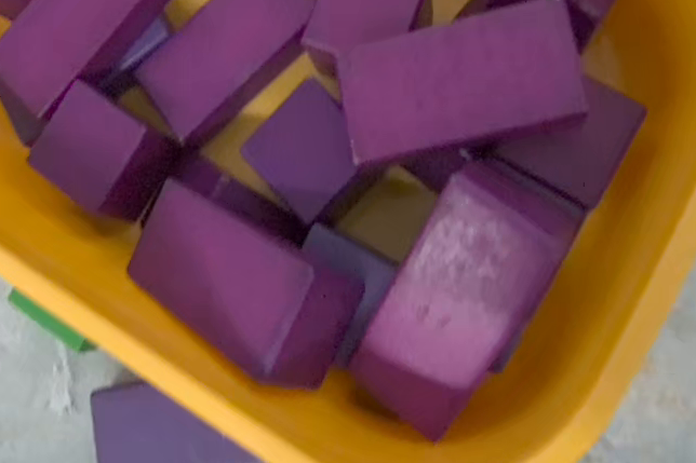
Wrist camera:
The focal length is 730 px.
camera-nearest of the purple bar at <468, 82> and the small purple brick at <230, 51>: purple bar
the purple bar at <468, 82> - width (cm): 2.9
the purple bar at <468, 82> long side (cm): 5.8
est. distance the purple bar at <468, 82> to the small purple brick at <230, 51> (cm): 7.1
